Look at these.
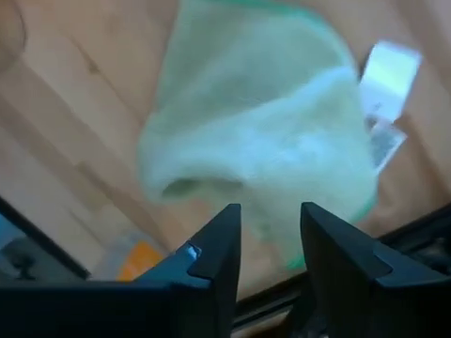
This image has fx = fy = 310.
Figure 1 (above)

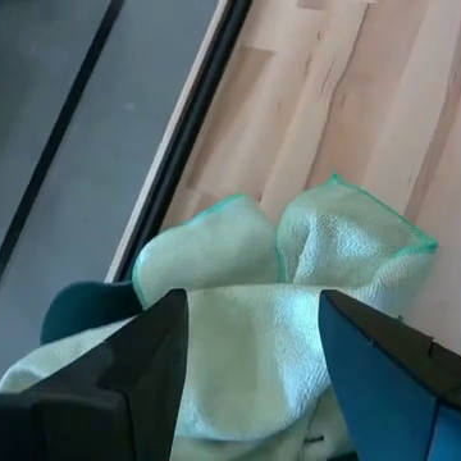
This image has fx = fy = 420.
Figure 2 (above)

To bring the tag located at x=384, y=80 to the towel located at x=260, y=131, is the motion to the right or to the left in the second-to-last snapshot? left
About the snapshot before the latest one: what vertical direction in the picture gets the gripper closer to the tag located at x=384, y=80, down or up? up
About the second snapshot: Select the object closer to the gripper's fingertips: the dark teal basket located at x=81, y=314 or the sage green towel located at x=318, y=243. sage green towel
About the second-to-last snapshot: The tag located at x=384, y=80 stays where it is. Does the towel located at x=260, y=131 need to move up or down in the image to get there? up
